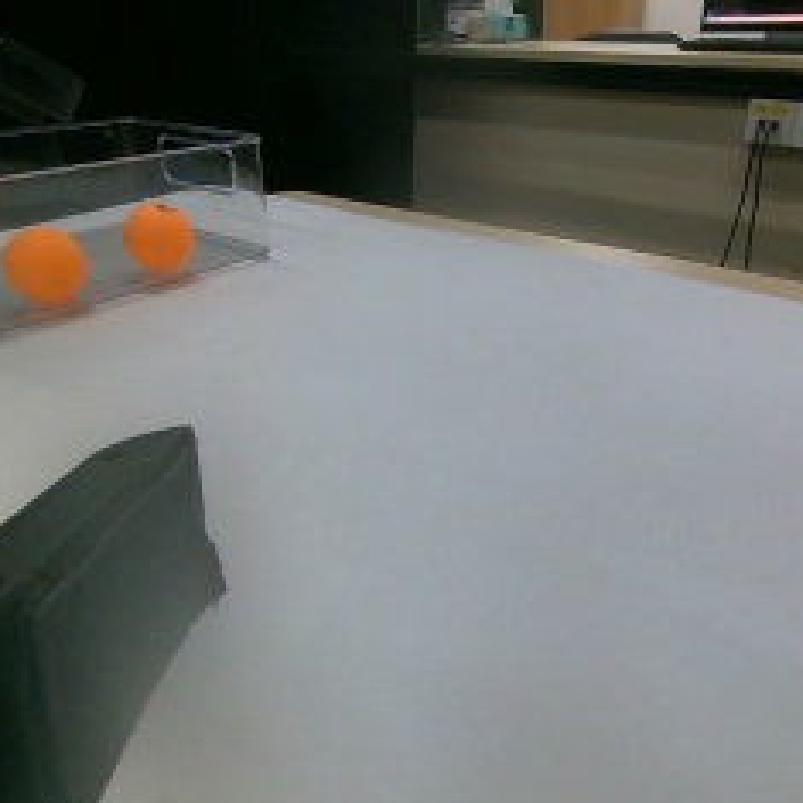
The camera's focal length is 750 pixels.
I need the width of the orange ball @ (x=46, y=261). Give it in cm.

About 3.9 cm, judging by the image.

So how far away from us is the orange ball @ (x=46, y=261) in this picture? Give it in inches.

I'd estimate 14.8 in.

